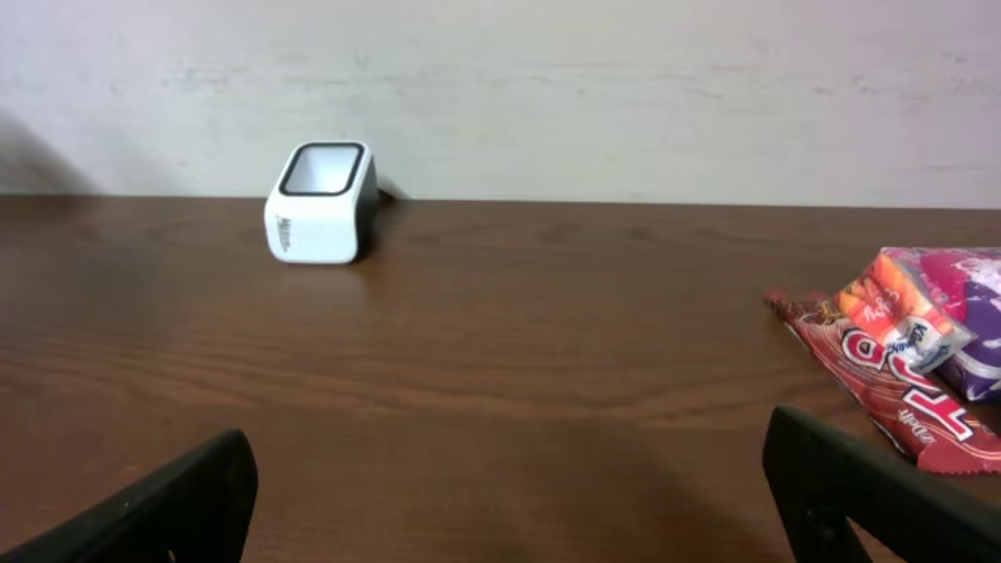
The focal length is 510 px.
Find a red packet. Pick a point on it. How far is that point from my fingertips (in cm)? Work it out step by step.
Where the fingertips would meet: pixel (494, 465), depth ≈ 9.5 cm
Red packet: pixel (936, 432), depth ≈ 27.6 cm
Forward = object depth - fingertip depth = 27.6 - 9.5 = 18.1 cm
Right of the fingertips ≈ 24.2 cm
Down from the fingertips ≈ 4.9 cm
Total distance = sqrt(forward^2 + right^2 + down^2) = sqrt(18.1^2 + 24.2^2 + 4.9^2) = 30.6 cm
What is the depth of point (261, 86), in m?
0.56
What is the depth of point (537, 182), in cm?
58.7
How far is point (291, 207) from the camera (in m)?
0.46
